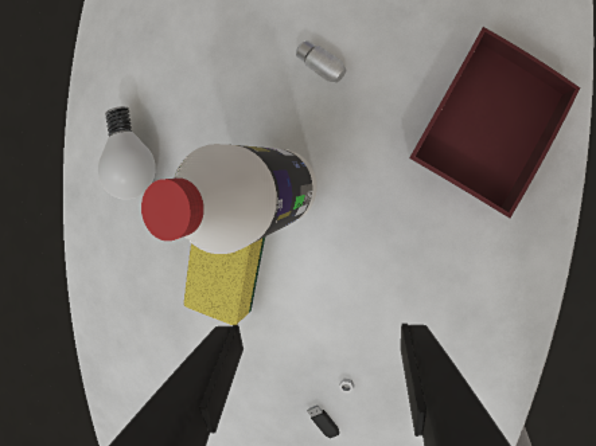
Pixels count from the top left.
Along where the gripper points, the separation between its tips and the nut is 7.5 in.
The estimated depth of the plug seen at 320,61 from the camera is 11.9 in.
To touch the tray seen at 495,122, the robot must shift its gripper 5.1 in to the right, 1.4 in up and 8.8 in forward.
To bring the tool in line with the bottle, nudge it left.
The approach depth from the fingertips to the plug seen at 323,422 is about 7.0 in.
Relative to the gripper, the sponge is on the left.
